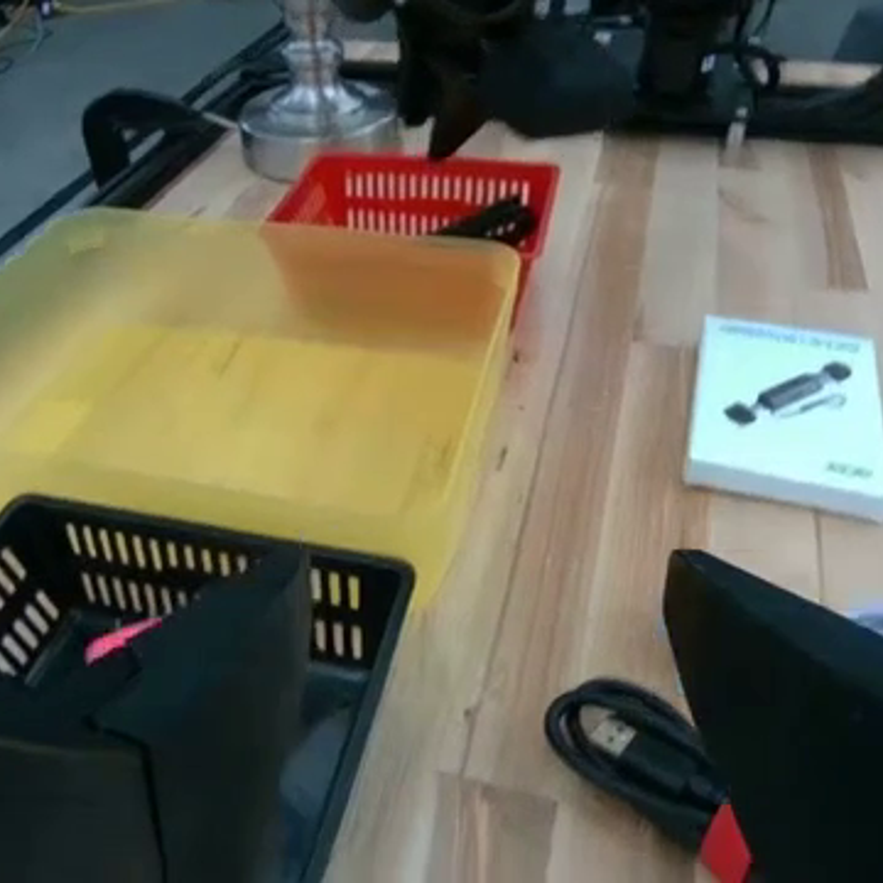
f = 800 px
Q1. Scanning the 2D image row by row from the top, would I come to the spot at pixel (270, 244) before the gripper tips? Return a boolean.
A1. True

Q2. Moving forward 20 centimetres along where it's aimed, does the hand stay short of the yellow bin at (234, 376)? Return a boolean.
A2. True

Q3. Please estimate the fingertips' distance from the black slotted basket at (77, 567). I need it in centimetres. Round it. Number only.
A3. 24

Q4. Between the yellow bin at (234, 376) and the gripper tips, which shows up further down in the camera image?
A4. The gripper tips

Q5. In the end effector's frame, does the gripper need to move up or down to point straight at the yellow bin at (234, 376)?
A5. down

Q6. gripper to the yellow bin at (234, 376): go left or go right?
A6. left

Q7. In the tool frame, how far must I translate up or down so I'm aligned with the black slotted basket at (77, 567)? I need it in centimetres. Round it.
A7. down: 9

